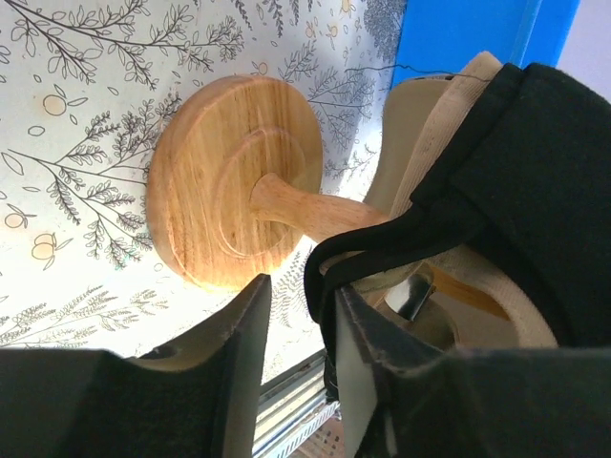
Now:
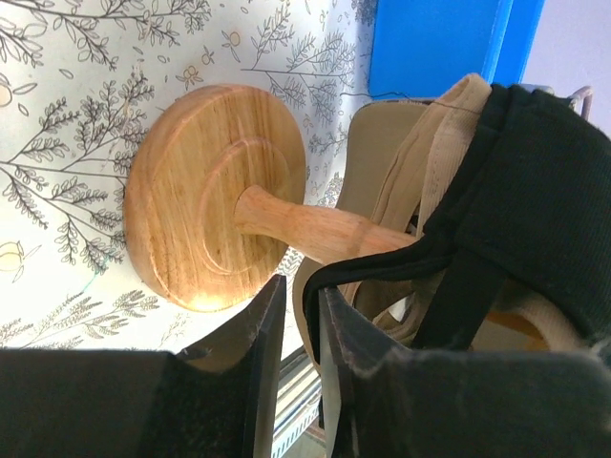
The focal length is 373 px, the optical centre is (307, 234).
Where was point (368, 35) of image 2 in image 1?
[389, 71]
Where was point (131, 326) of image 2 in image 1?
[140, 322]
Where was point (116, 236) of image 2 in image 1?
[138, 237]
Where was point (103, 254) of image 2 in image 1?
[124, 252]
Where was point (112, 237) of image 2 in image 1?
[134, 237]
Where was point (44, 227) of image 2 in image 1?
[77, 223]
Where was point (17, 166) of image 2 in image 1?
[62, 167]
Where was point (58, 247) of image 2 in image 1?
[86, 242]
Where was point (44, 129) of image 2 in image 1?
[88, 137]
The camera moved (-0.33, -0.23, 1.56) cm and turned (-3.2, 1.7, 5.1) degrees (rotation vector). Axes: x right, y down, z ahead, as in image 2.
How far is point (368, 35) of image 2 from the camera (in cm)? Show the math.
Same point in image 1: (389, 71)
Lens distortion: small
With the camera's turn undone = (389, 71) rotated by (3.2, -1.7, -5.1) degrees = (364, 40)
Disparity in y = 40 - 35 = 5 px, too small to triangulate
Depth by eye ≈ 37.7 cm
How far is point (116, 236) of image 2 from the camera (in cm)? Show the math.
Same point in image 1: (138, 237)
Lens distortion: small
With the camera's turn undone = (138, 237) rotated by (3.2, -1.7, -5.1) degrees = (125, 232)
Disparity in x = 125 - 116 = 9 px, too small to triangulate
Depth by eye ≈ 20.1 cm
